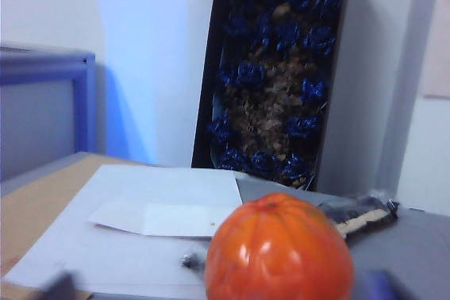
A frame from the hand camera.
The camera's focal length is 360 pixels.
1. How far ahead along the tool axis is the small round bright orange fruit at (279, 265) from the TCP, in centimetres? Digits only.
4.7
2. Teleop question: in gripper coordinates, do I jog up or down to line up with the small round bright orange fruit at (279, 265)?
down
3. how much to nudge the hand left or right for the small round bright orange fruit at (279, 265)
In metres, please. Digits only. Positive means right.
+0.018
